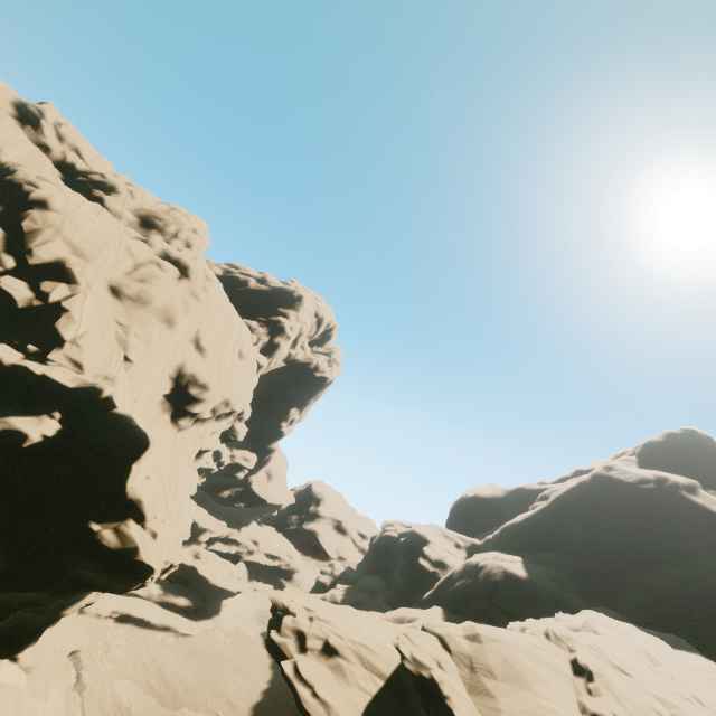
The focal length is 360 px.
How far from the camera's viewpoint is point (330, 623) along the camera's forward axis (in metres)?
19.3

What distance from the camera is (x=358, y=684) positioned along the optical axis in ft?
54.5

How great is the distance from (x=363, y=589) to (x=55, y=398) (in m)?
47.8

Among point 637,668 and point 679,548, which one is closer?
point 637,668

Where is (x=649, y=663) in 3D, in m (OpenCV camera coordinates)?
(16.09, 16.89, 19.77)

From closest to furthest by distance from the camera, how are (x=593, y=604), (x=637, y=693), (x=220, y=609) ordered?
(x=637, y=693) < (x=593, y=604) < (x=220, y=609)

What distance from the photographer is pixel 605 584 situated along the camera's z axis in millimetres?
38219

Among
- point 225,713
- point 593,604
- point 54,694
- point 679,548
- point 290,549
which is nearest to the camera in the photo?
point 54,694

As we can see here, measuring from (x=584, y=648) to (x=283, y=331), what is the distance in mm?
42898

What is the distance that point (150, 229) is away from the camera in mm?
33562

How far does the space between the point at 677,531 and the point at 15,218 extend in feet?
209

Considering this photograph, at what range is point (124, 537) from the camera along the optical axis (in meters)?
13.7

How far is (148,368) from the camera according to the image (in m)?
21.5

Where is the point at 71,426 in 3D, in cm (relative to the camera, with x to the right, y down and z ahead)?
(-1169, 280, 1459)

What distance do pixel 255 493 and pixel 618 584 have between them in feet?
170

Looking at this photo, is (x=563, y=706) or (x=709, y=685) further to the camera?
(x=709, y=685)

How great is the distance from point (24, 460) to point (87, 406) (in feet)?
9.32

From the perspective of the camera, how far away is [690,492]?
4138 cm

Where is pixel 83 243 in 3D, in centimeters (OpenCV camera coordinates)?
(-1724, -720, 2247)

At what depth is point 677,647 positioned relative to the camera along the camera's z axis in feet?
86.7

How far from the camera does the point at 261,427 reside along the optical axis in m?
61.1

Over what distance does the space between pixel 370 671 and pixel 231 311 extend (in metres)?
26.3

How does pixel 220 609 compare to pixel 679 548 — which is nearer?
pixel 679 548
